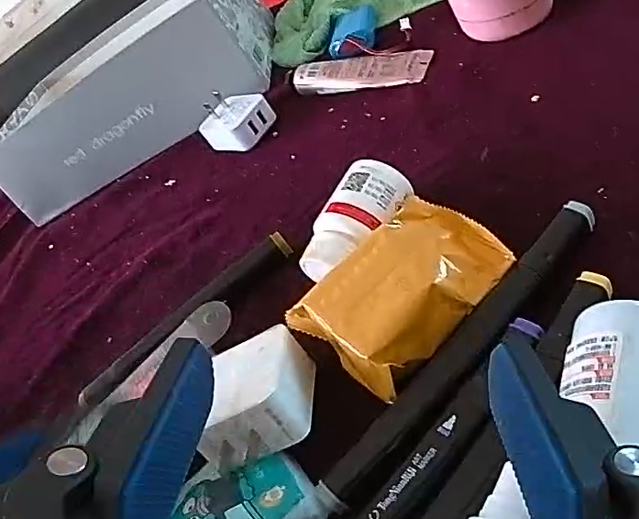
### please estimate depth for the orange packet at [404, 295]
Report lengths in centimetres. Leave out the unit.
19.7

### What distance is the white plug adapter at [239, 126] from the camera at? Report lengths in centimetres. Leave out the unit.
37.4

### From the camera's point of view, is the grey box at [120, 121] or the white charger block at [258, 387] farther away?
grey box

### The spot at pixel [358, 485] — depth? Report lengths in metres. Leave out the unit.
0.173

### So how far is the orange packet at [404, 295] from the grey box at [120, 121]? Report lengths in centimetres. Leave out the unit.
33.5

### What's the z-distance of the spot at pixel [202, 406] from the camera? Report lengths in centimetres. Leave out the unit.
11.0

